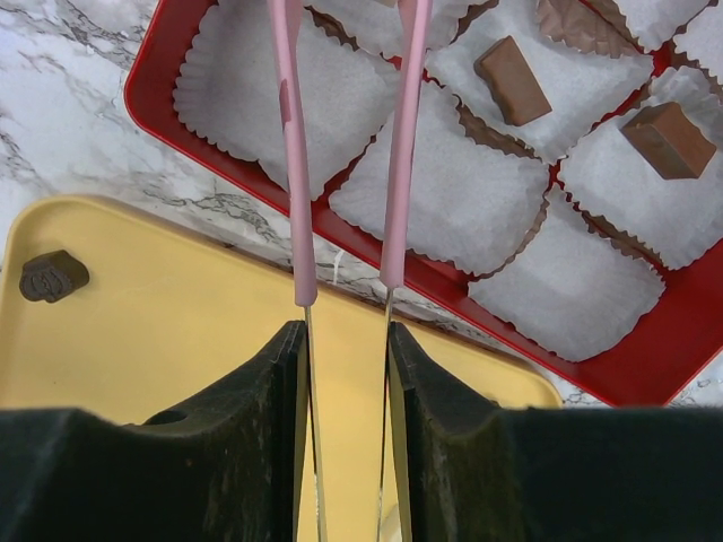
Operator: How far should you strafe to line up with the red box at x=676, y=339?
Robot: right: 5.9 inches
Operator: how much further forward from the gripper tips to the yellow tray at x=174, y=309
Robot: around 2.3 inches
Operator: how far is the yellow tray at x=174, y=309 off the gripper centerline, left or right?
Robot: left: 3.8 inches
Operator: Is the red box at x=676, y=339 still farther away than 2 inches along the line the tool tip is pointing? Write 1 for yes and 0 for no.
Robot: 0
